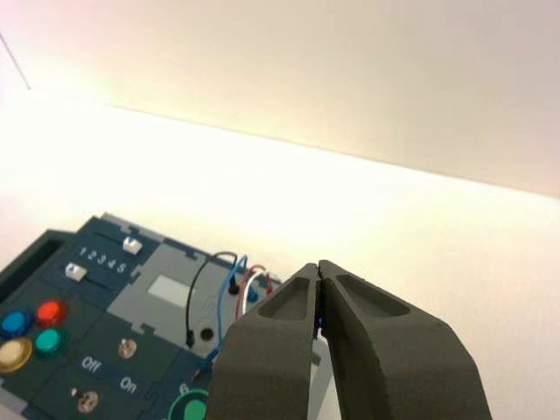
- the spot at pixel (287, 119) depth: 26.8 inches
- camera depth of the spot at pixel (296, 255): 21.5 inches
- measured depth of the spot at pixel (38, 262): 18.1 inches
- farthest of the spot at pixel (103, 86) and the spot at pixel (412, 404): the spot at pixel (103, 86)
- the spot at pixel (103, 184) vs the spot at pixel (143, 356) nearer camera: the spot at pixel (143, 356)
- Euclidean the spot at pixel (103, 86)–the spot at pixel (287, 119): 15.6 inches
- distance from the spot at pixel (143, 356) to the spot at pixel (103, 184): 15.1 inches
